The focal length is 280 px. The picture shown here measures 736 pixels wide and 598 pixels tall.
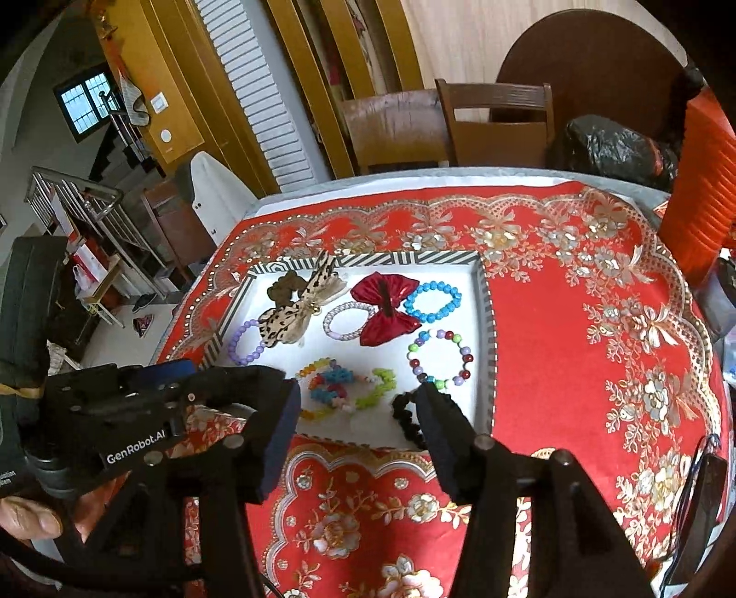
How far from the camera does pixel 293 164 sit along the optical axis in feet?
3.526

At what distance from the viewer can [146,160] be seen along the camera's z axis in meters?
2.444

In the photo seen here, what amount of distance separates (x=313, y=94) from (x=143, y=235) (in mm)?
1846

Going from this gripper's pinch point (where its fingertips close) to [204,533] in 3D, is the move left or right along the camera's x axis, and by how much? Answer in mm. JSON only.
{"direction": "left", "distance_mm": 37}

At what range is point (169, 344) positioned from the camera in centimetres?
41.8

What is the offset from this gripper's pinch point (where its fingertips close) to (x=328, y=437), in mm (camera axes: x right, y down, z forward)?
(-28, 85, 129)

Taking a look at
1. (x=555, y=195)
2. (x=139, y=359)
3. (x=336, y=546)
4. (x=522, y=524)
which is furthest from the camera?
(x=139, y=359)

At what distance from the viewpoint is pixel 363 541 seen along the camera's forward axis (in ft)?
0.618

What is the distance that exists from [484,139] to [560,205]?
0.492m

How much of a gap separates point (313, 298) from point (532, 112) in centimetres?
99.6

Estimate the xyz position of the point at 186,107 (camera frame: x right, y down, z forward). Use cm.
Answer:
(-68.7, -83.8, 75.3)

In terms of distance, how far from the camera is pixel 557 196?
393mm

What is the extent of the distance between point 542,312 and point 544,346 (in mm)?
46

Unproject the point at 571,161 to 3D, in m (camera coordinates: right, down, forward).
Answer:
(0.637, -0.452, 0.553)

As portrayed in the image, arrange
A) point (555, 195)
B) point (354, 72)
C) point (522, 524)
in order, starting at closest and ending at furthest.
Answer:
point (522, 524) < point (555, 195) < point (354, 72)

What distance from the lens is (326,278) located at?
37.0 cm

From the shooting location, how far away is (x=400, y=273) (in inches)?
14.36

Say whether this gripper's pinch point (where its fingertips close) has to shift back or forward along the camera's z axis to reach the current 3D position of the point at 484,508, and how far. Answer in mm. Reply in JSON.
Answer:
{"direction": "back", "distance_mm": 76}

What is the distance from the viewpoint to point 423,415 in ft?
0.377

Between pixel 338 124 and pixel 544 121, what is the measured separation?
75.7cm

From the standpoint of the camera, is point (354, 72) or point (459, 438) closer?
point (459, 438)

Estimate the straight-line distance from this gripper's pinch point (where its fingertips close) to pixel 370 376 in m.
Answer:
0.163

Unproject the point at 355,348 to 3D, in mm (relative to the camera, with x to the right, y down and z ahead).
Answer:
(0, 38, 315)

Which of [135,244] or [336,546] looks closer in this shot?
[336,546]

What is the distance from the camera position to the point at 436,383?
0.260m

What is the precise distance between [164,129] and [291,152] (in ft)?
2.046

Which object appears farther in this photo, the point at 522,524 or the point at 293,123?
the point at 293,123
